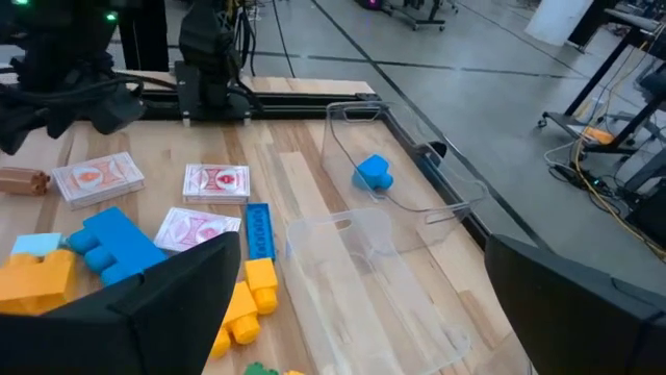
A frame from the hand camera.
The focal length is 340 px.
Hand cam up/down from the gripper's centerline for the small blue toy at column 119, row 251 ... Down
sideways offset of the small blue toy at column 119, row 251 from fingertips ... Left: 9.6 inches
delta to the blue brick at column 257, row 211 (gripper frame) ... Left: 4.6 inches / down: 5.7 inches / forward: 13.6 inches
